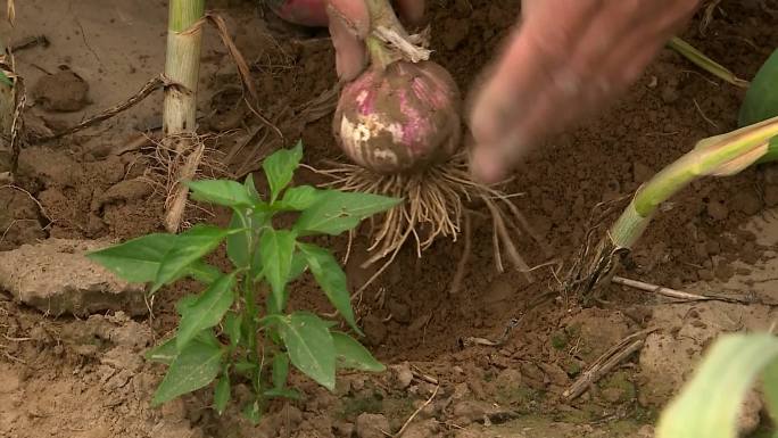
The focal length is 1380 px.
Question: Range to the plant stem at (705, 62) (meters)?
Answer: 0.733 m.

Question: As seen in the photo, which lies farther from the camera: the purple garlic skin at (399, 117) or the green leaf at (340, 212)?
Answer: The purple garlic skin.

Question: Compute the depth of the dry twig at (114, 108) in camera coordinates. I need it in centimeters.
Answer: 70.9 cm.

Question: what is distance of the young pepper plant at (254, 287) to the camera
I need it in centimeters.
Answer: 56.3 cm.

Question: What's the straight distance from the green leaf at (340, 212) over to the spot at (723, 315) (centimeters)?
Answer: 19.6 cm.

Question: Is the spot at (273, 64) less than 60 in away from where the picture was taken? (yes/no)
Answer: Yes.

